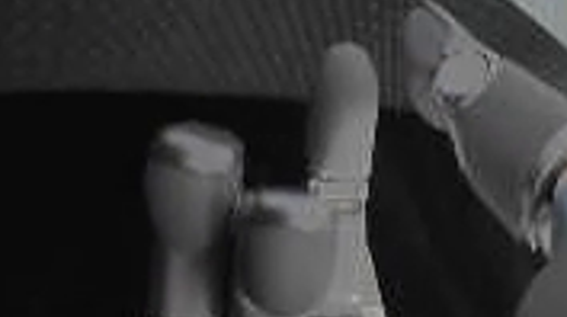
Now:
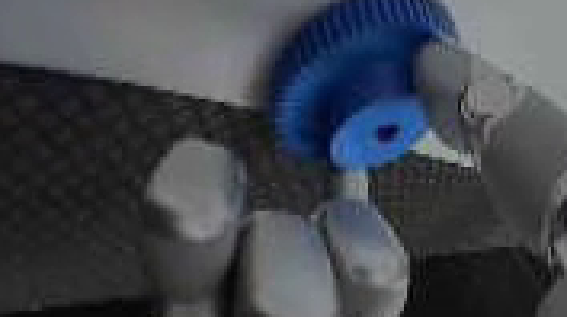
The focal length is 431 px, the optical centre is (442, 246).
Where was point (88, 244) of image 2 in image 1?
out of view
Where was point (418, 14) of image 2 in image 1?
out of view
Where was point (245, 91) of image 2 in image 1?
out of view
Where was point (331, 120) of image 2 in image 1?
out of view
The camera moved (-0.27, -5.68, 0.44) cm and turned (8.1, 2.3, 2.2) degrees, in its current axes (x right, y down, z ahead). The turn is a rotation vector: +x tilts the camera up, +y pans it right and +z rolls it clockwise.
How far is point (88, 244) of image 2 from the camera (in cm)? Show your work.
Same point in image 1: out of view, so can't triangulate
Depth ≈ 13.7 cm
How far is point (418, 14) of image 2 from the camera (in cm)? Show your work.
Same point in image 1: out of view, so can't triangulate
Depth ≈ 10.6 cm
